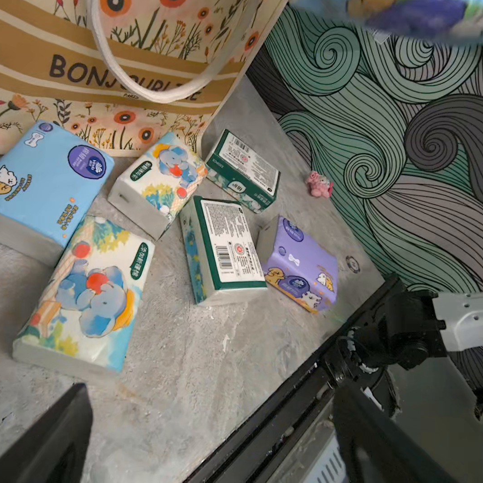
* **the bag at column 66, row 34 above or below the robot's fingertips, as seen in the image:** above
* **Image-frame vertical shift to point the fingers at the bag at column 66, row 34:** up
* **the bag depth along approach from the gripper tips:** 28.3cm
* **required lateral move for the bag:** left
